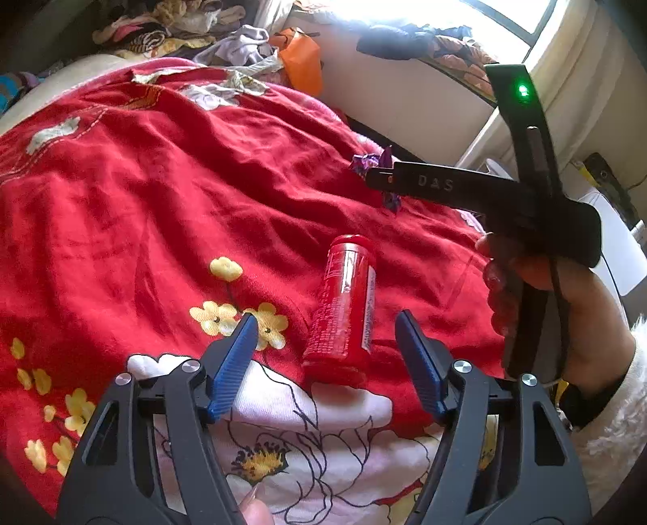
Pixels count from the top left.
- will need to grip the red cylindrical drink can at pixel (344,307), how wide is it
[centimeters] No need to be exact.
- Approx. 3 cm
- I need to know which is nearer the camera, the red cylindrical drink can at pixel (344,307) or the red floral blanket at pixel (162,194).
- The red cylindrical drink can
